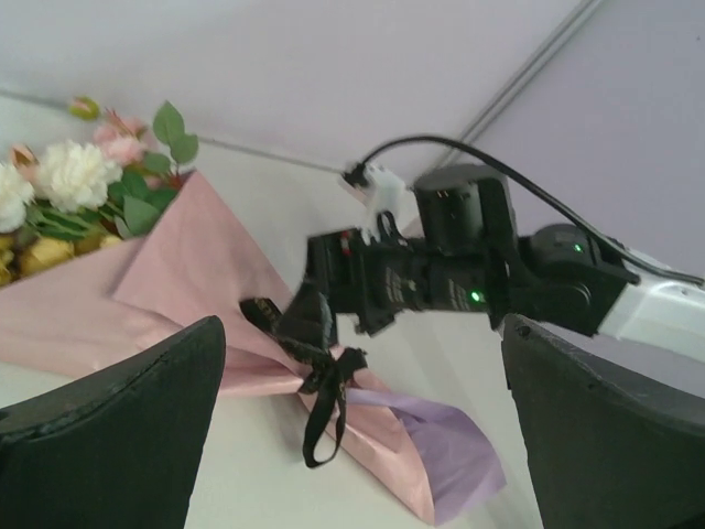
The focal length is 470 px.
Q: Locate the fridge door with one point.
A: not in frame
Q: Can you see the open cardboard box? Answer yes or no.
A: no
